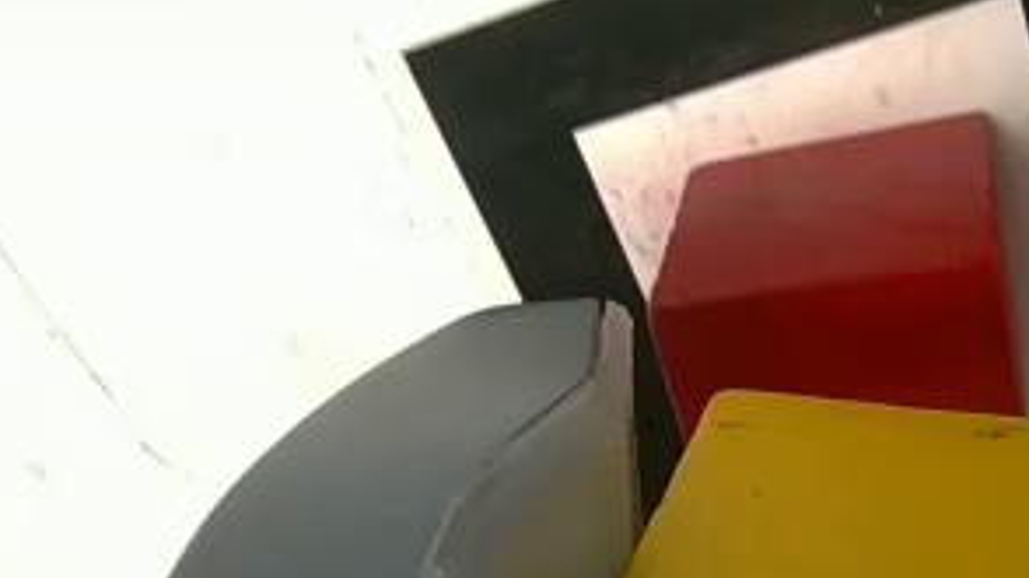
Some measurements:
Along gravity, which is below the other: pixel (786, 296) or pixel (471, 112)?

Pixel (471, 112).

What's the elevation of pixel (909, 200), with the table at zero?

Around 2.2 cm.

